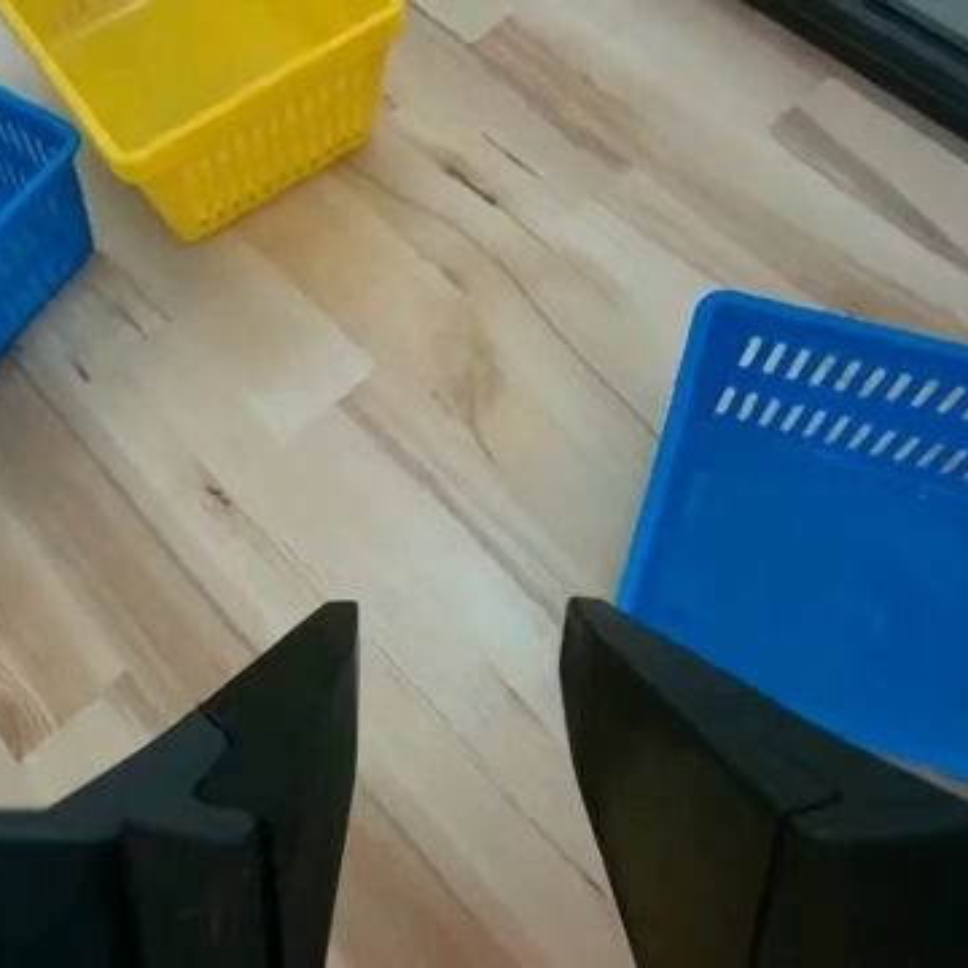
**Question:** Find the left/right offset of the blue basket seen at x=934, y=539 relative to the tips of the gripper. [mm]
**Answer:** Right by 161 mm

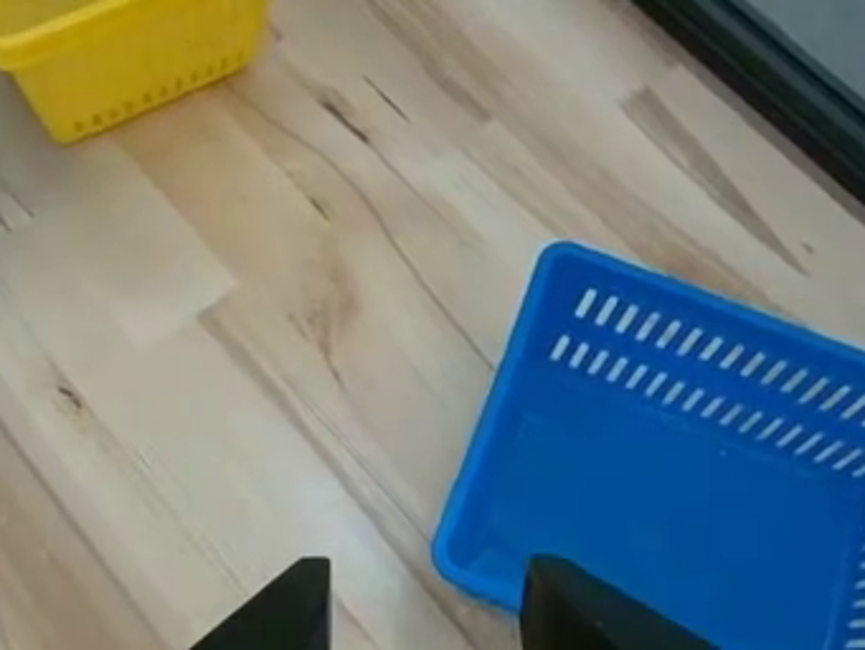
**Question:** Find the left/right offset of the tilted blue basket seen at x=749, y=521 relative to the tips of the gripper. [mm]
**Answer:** Right by 125 mm

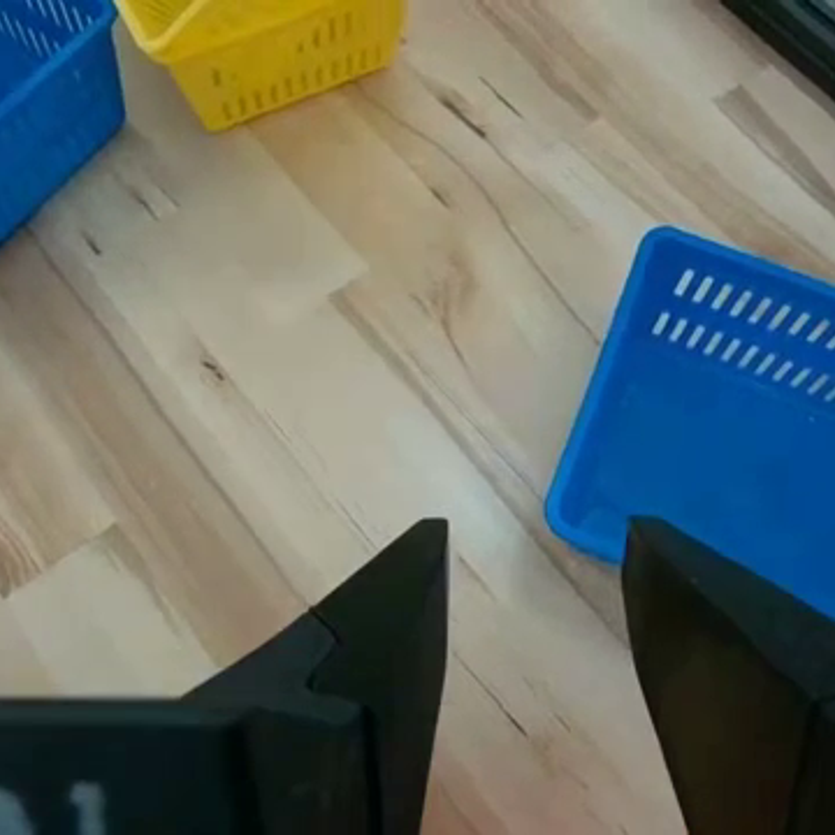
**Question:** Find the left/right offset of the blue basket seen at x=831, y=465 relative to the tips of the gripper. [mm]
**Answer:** Right by 126 mm

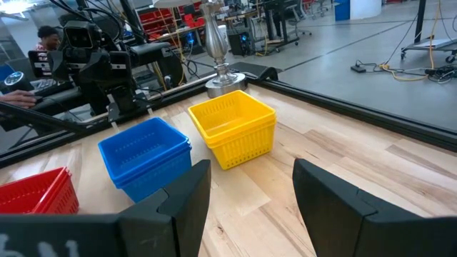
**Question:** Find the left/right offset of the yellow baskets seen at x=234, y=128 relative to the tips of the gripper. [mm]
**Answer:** Left by 5 mm

